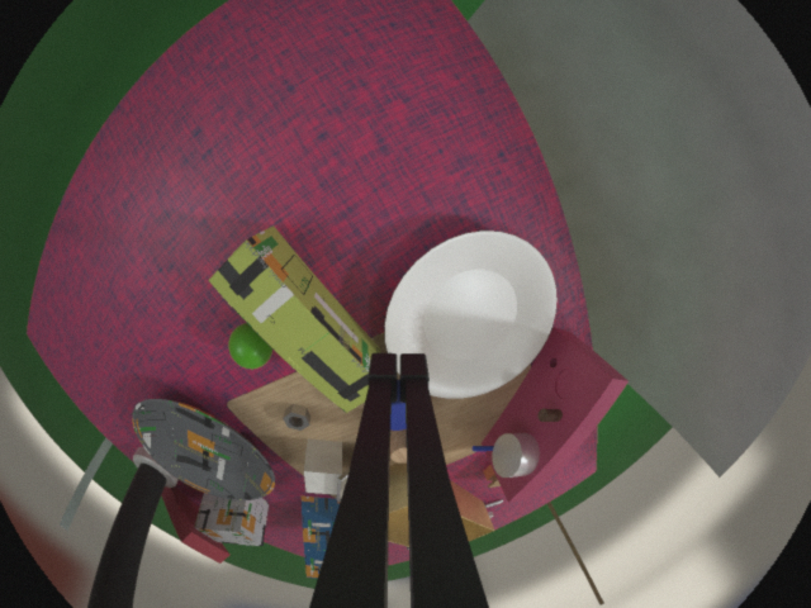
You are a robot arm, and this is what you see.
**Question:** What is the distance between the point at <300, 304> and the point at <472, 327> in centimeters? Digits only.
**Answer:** 15.9

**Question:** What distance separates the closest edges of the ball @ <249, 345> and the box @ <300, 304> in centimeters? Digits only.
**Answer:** 2.1

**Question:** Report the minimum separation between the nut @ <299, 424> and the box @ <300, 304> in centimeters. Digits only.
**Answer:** 6.9

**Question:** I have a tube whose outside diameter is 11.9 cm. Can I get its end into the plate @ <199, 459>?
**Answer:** yes

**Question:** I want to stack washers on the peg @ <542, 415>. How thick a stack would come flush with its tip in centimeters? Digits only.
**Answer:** 2.4

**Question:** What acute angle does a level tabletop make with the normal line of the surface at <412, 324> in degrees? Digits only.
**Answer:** 64

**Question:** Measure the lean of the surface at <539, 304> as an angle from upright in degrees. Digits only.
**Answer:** 62

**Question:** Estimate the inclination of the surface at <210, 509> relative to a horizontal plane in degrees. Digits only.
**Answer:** 90

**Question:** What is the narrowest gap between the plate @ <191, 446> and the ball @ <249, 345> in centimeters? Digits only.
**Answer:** 8.7

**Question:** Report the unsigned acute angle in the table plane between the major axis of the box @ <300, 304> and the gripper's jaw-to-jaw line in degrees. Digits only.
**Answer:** 54

